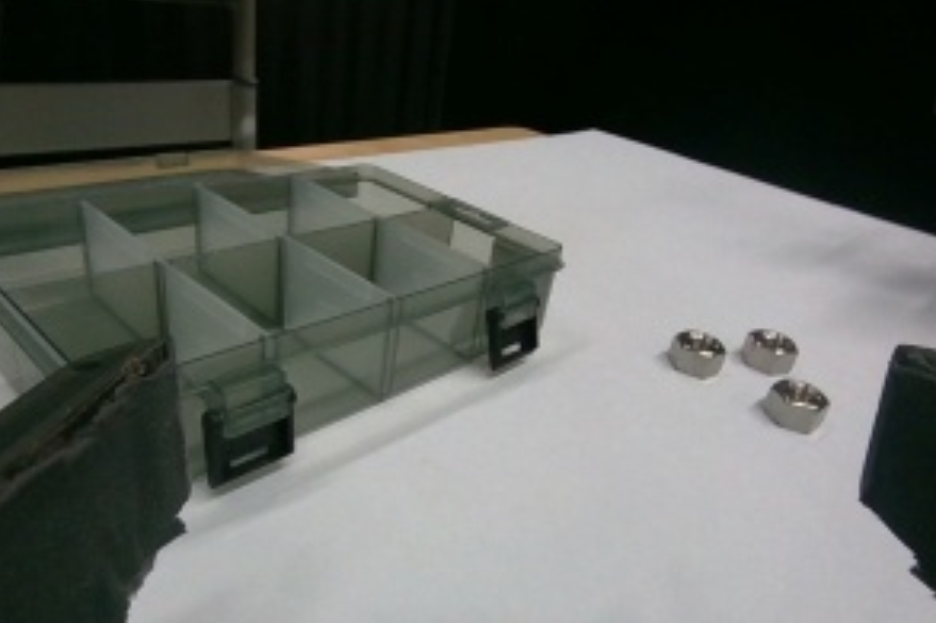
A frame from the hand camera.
What's the camera depth reading for the small silver nut at x=797, y=404? [cm] Answer in a sentence. The distance between the lens and the small silver nut at x=797, y=404 is 26.9 centimeters.
I'm about to grab the small silver nut at x=797, y=404. How wide is it? [cm] Answer in a sentence. The small silver nut at x=797, y=404 is approximately 2.2 centimeters in width.
how far away is the small silver nut at x=797, y=404 from the steel nut at x=768, y=349
[cm] Answer in a sentence. Measured in 3D, the distance from the steel nut at x=768, y=349 to the small silver nut at x=797, y=404 is 4.7 centimeters.
